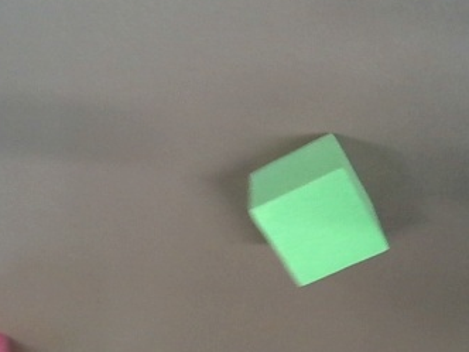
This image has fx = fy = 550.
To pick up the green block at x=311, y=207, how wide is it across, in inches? Approximately 2.5in
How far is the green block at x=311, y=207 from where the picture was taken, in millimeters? Approximately 314mm
